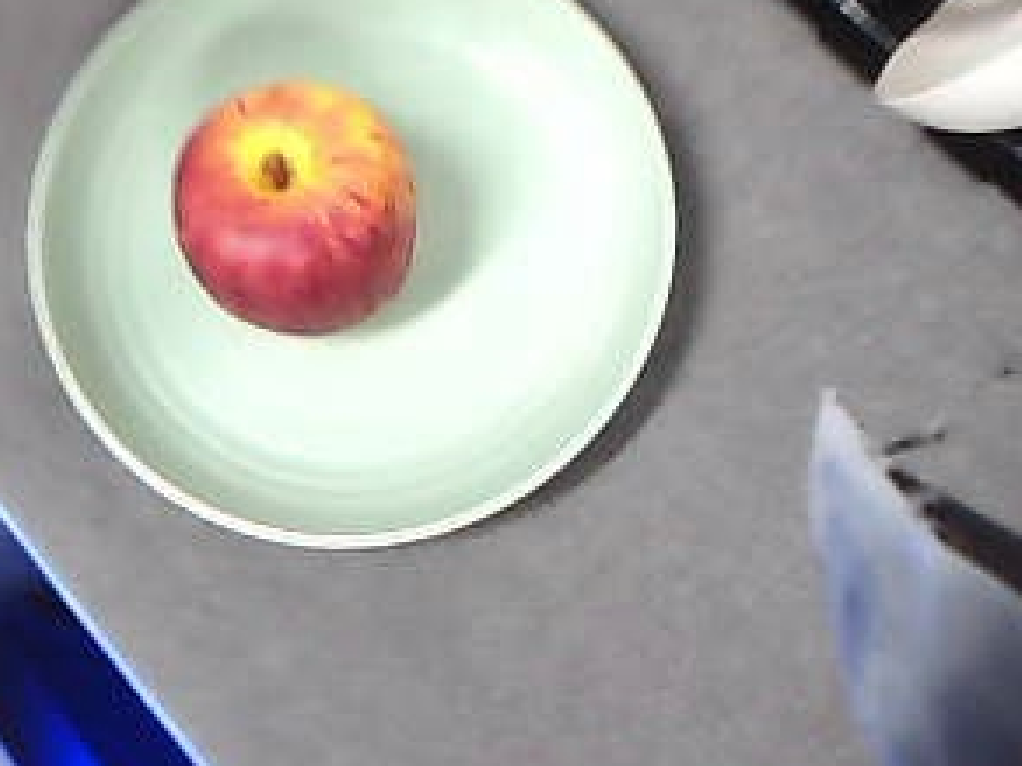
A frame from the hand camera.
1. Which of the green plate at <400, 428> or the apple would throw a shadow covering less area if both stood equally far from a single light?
The apple.
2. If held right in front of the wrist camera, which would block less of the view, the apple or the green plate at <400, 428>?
The apple.
